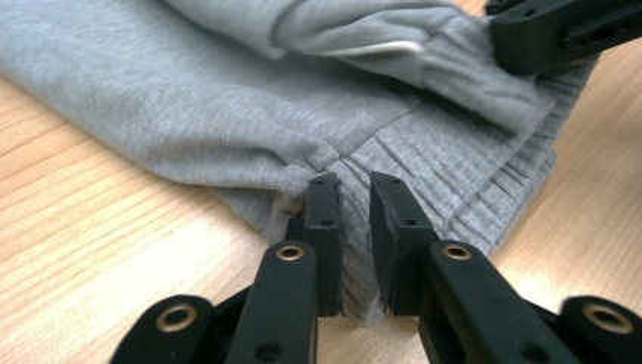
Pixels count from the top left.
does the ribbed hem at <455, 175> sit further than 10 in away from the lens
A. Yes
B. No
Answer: B
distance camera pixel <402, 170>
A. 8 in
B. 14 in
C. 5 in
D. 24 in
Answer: C
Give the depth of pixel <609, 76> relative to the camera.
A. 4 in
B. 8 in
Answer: B
